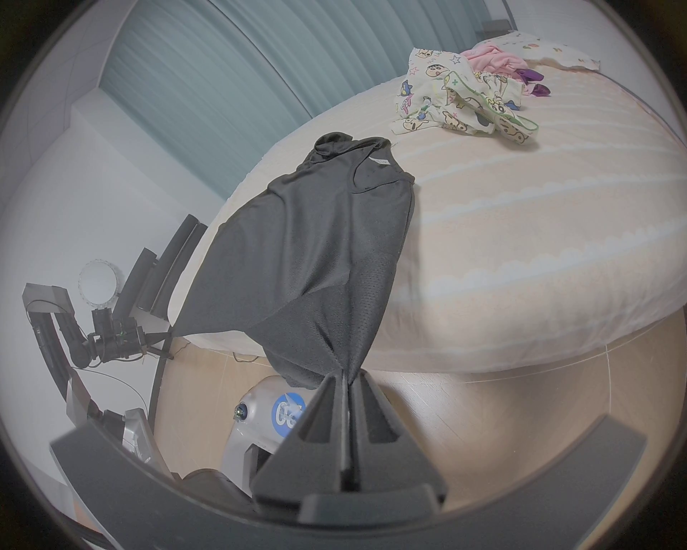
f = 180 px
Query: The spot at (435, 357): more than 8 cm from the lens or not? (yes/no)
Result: yes
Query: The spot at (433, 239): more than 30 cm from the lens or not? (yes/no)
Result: no
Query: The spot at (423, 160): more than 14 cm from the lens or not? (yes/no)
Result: yes
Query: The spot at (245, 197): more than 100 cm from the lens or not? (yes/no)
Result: no
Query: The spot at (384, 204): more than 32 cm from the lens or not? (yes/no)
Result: no
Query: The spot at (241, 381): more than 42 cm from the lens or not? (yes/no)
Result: yes
